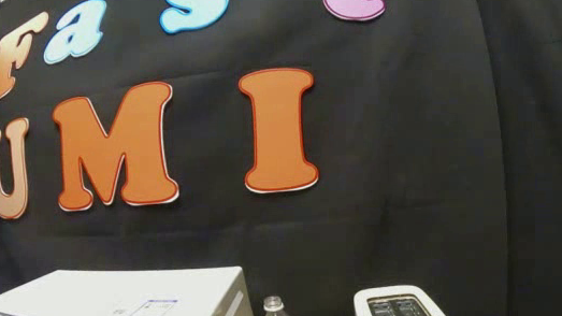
Operator: How far back from the lens is the spot at 476,77, in centimetres?
Robot: Close to 75.4 cm.
Operator: Say how far the spot at 476,77 is from the spot at 297,111. Use centimetres.
Robot: It's about 46.8 cm.
Operator: Distance of the spot at 221,116 from the lens, in centimetres?
Robot: Maybe 76.3 cm.
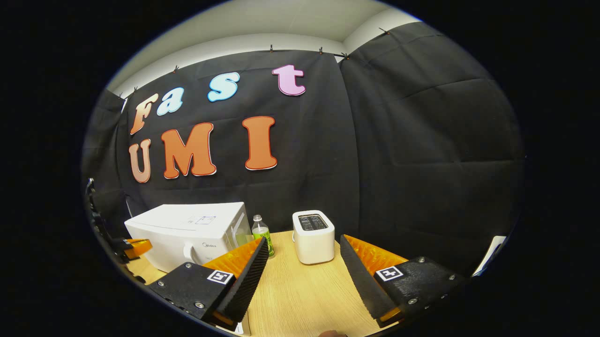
Operator: How far back from the lens is the spot at 272,192, in centimetres?
Robot: Close to 73.7 cm.
Operator: Say how far the spot at 281,119 is from the spot at 256,157. Use centimetres.
Robot: It's about 26.4 cm.
Operator: Distance of the spot at 371,133 from the lens, in centimetres?
Robot: Maybe 75.0 cm.
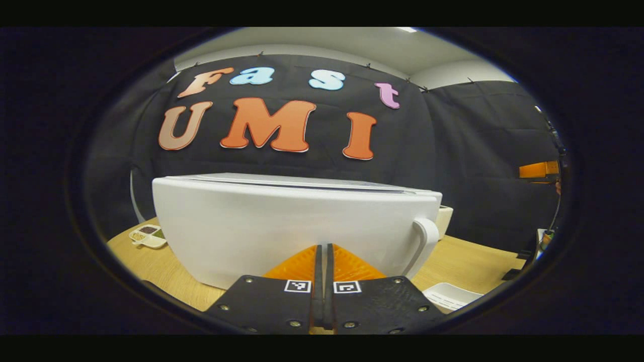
Operator: How far back from the lens is the spot at 236,136, in centimetres?
Robot: Close to 58.0 cm.
Operator: Say how far the spot at 269,129 is from the spot at 341,161. Use centimetres.
Robot: It's about 36.0 cm.
Operator: Distance of the spot at 338,204 from the lens, in centimetres?
Robot: Maybe 13.9 cm.
